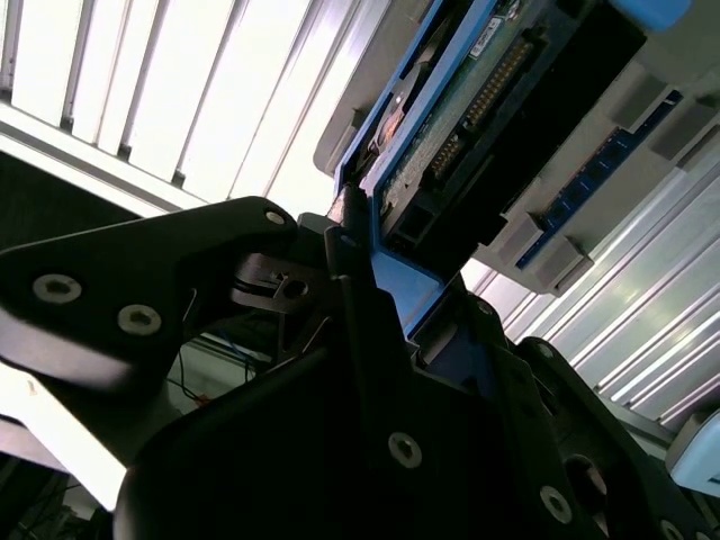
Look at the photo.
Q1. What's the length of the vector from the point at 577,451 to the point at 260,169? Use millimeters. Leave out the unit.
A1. 265

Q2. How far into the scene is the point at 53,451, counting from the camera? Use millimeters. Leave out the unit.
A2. 71

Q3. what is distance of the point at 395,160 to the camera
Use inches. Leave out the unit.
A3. 5.8

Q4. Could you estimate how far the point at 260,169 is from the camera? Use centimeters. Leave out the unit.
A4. 31.0

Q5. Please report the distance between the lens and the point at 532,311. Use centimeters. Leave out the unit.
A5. 36.0

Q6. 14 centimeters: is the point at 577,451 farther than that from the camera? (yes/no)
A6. no

